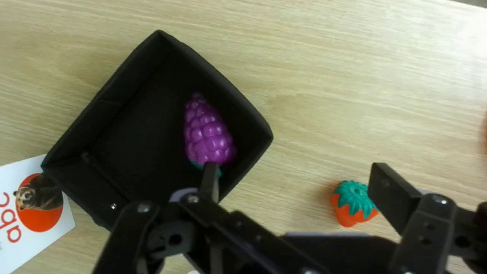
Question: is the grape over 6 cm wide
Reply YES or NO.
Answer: NO

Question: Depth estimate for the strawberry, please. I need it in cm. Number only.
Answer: 26.5

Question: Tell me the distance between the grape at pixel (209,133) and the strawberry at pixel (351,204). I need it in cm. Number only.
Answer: 15.0

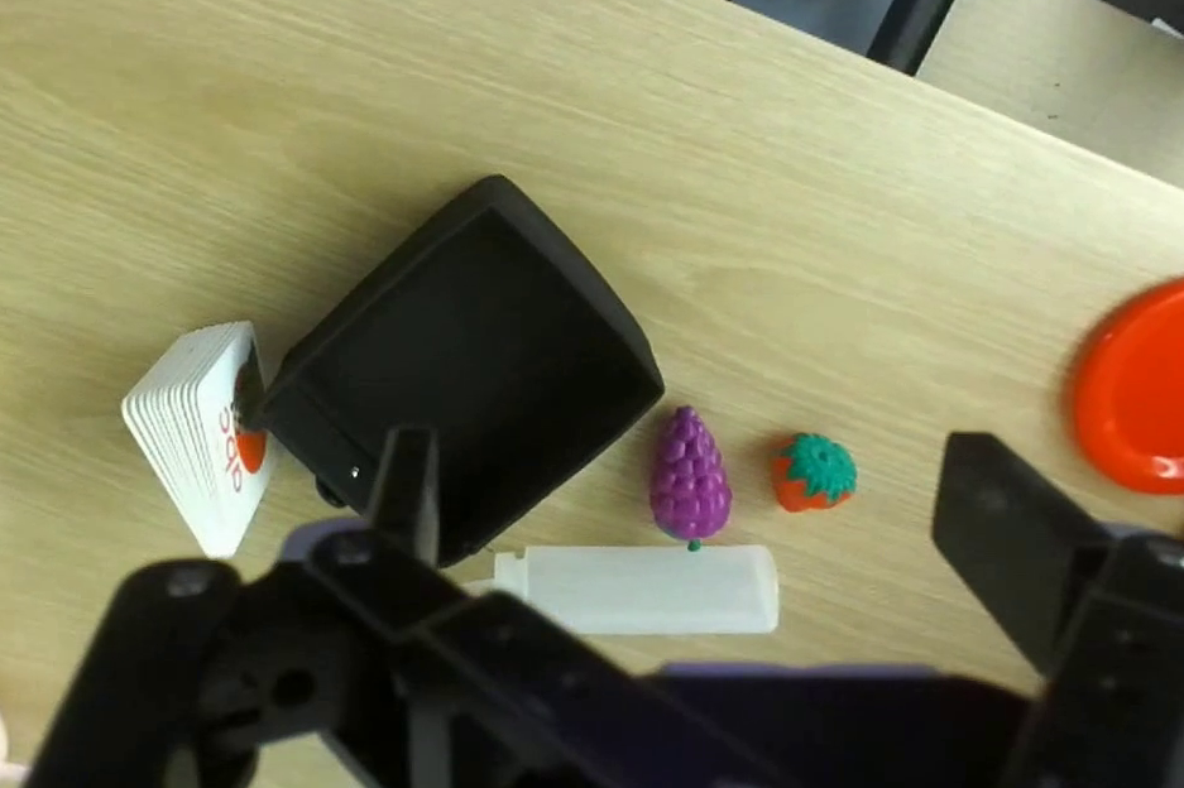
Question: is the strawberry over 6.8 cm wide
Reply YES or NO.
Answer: NO

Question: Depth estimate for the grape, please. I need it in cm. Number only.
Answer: 51.8

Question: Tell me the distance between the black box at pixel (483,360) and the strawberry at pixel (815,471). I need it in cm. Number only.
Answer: 19.5

